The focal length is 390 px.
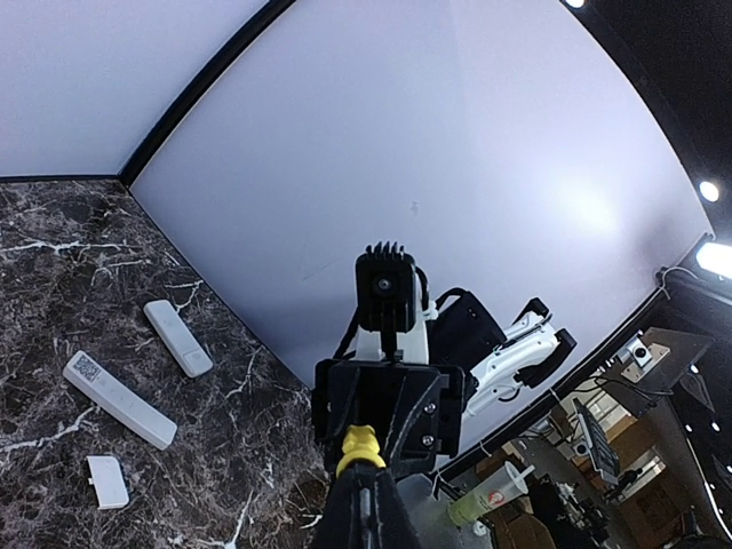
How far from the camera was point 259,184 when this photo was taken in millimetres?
765

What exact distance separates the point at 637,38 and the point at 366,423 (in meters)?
1.912

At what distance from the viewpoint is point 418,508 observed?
27.94 inches

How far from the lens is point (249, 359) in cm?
67.7

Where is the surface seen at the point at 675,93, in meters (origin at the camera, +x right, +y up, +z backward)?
(1.352, 0.775, -1.152)

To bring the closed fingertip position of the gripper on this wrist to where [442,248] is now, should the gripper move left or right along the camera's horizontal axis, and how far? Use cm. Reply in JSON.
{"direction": "right", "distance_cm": 16.3}

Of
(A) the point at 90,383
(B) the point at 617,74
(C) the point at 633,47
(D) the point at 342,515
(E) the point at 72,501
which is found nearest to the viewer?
(D) the point at 342,515

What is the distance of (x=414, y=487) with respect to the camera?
2.503 feet

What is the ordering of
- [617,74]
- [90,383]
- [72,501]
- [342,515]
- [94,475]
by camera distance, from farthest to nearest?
[617,74] > [90,383] > [94,475] > [72,501] > [342,515]

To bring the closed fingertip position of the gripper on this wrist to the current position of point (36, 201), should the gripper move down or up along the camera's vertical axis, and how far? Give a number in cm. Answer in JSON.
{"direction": "up", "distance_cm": 16.9}

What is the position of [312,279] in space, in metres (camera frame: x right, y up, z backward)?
(-0.088, -0.007, -0.789)

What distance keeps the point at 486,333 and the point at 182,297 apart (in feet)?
1.735

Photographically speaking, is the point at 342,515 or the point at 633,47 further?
the point at 633,47

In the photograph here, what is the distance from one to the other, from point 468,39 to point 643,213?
51.5cm

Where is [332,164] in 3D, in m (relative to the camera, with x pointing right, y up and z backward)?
(-0.047, 0.217, -0.741)

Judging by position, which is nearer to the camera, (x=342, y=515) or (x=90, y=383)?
(x=342, y=515)

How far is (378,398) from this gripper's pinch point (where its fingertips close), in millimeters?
155

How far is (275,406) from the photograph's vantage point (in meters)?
0.631

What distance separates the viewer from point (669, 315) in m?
0.697

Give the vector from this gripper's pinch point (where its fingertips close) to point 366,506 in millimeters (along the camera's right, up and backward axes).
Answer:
(0, 5, 18)

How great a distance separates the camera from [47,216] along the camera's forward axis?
469mm

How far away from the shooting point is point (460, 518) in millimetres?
766

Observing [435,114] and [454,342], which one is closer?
[454,342]

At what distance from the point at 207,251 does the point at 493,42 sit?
73.6 centimetres

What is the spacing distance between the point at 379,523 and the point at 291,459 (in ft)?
1.829

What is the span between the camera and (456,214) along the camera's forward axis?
0.732 meters

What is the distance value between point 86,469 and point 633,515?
6582mm
